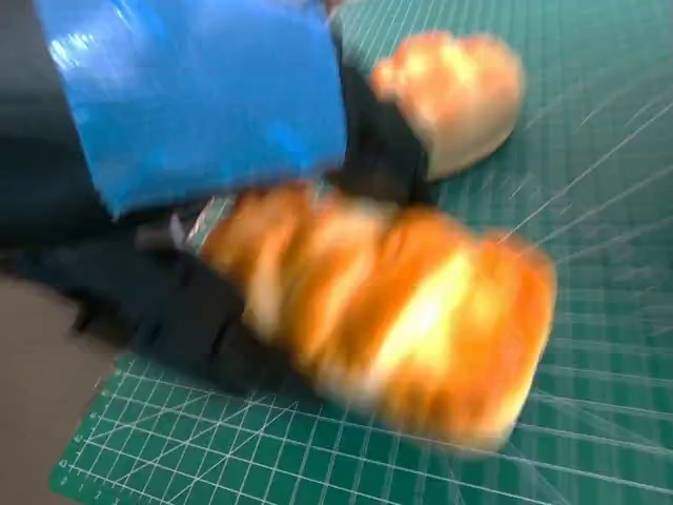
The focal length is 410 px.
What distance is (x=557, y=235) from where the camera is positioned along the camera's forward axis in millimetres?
156

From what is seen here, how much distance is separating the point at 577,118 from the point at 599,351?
0.12m

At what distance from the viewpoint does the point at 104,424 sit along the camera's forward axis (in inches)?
6.63

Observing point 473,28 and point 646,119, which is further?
point 473,28

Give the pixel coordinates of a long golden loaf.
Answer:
(394,327)

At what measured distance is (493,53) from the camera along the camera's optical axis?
176 mm

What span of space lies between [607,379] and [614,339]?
14 millimetres

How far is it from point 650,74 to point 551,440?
185 mm

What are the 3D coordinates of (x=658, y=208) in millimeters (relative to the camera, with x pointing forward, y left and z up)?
(150, -119, 17)

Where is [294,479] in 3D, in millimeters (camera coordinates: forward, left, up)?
(131, 13, -72)

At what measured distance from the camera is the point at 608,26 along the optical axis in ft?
0.76

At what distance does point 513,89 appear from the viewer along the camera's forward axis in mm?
176

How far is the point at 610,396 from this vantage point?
0.386ft

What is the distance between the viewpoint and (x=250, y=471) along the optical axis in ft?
0.45

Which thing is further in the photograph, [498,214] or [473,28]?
[473,28]

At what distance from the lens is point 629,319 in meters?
0.13

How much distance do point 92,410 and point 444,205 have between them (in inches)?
6.97
